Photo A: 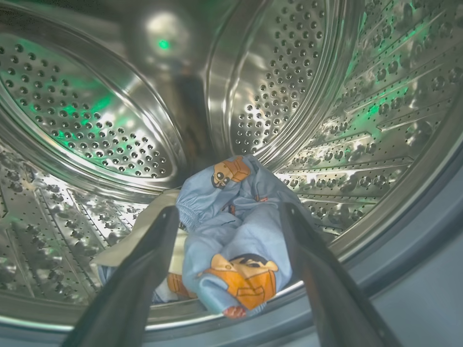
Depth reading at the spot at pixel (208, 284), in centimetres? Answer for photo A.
11.1 centimeters
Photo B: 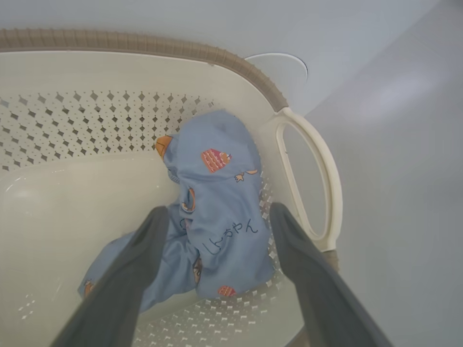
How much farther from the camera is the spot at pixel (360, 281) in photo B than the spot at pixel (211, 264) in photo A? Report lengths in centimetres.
21.6 centimeters
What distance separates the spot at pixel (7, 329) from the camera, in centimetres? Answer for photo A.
11.5 centimeters
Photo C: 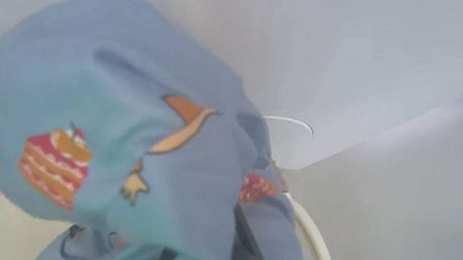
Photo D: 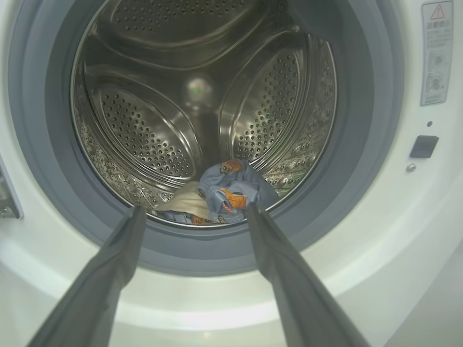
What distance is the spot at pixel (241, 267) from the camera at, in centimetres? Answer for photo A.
11.7 centimeters
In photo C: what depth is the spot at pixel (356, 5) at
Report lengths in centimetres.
16.8 centimeters
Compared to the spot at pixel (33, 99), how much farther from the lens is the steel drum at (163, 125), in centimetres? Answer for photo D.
37.5 centimeters
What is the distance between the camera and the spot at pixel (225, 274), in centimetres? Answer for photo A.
11.3 centimeters
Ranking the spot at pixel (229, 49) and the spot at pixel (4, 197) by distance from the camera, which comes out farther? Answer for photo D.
the spot at pixel (229, 49)
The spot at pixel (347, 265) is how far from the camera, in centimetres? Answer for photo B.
33.8 centimeters
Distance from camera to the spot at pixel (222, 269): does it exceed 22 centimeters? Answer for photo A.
nope
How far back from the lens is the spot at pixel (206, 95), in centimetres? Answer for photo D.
51.8 centimeters
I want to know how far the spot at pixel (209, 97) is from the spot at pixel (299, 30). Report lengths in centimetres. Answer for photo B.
10.2 centimeters
